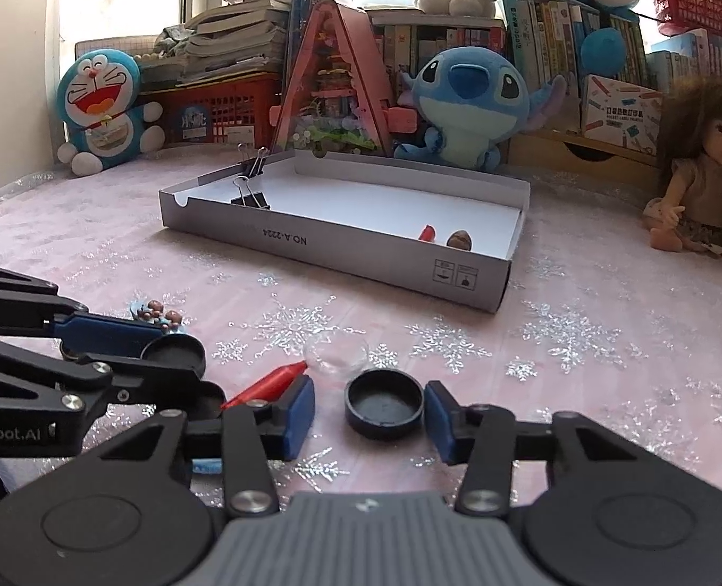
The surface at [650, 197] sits 439 mm from the camera.
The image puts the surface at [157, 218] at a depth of 363 mm.
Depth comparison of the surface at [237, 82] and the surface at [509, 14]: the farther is the surface at [237, 82].
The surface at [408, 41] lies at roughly 531 mm from the camera.
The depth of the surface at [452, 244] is 288 mm.
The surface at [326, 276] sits 265 mm from the camera.
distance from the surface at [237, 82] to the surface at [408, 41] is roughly 296 mm
